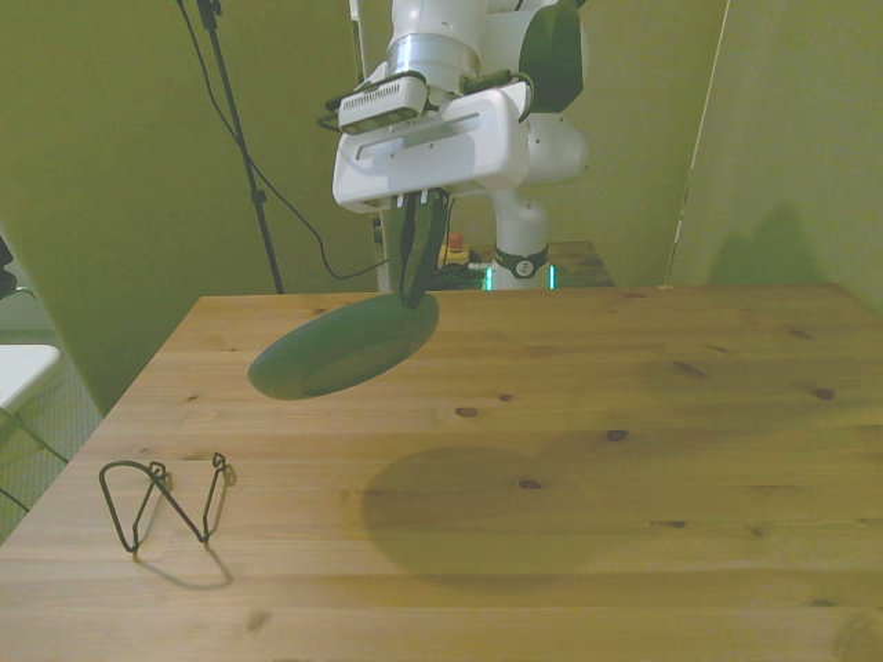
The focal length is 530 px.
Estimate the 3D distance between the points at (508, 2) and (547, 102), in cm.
22.5
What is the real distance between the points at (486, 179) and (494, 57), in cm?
16.5
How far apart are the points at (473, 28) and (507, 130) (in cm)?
13.0
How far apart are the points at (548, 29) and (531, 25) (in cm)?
1.8
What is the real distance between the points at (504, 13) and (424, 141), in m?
0.183
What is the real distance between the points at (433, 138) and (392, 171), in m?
0.048
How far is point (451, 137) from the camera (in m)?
0.434
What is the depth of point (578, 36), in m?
0.502
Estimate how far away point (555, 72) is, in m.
0.504
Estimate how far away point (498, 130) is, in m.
0.406
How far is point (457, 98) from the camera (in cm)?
43.6
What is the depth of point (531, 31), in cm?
50.0
